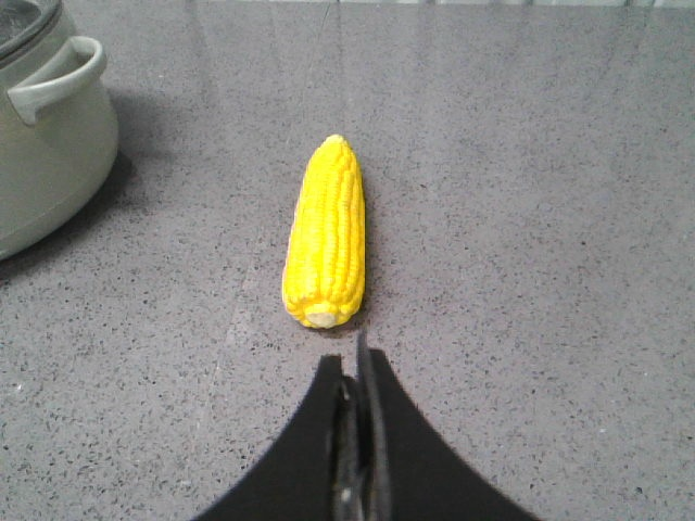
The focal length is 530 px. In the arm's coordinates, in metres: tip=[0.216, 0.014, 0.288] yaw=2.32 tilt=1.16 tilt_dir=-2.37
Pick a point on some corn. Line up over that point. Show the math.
Corn: pixel (324, 266)
Going straight down, the gripper lands: below the picture
Gap right in the picture ≈ -0.023 m
Gap up in the picture ≈ 0.161 m
Picture right, in the arm's axes = (cos(yaw), sin(yaw)) = (cos(2.32), sin(2.32)) = (-0.681, 0.732)
Picture up, in the arm's axes = (-sin(yaw), cos(yaw)) = (-0.732, -0.681)
Move = gap right × picture right + gap up × picture up = -0.023 × (-0.681, 0.732) + 0.161 × (-0.732, -0.681) = (-0.102, -0.126) m
Goal = tip + move = (0.216, 0.014) + (-0.102, -0.126) = (0.114, -0.112) m
Length of the move = √((-0.102)² + (-0.126)²) = 0.162 m
Lined up before moving (within 0.02 m)? 0.162 ≥ 0.02, so no
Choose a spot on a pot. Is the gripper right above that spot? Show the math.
Pot: pixel (59, 124)
Going straight down, the gripper lands: below the picture
Gap right in the picture ≈ -0.195 m
Gap up in the picture ≈ 0.251 m
Picture right, in the arm's axes = (cos(yaw), sin(yaw)) = (cos(2.32), sin(2.32)) = (-0.681, 0.732)
Picture up, in the arm's axes = (-sin(yaw), cos(yaw)) = (-0.732, -0.681)
Move = gap right × picture right + gap up × picture up = -0.195 × (-0.681, 0.732) + 0.251 × (-0.732, -0.681) = (-0.051, -0.314) m
Goal = tip + move = (0.216, 0.014) + (-0.051, -0.314) = (0.165, -0.300) m
Length of the move = √((-0.051)² + (-0.314)²) = 0.318 m
Lined up (within 0.02 m)? 0.318 ≥ 0.02, so no
